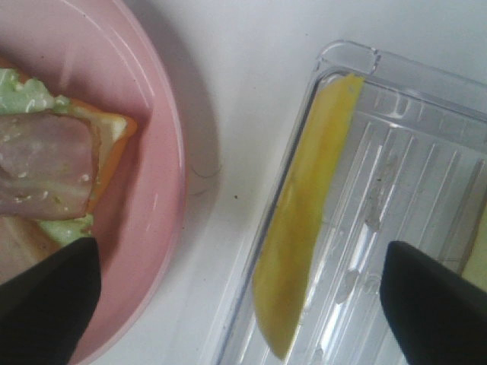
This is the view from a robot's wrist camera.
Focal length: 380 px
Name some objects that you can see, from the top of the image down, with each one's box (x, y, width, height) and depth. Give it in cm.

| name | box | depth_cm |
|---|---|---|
| pink plate | [0, 0, 185, 363] | 17.7 |
| clear plastic container | [215, 41, 272, 324] | 18.2 |
| bread slice | [0, 57, 137, 227] | 16.1 |
| ham slice | [0, 113, 98, 107] | 15.7 |

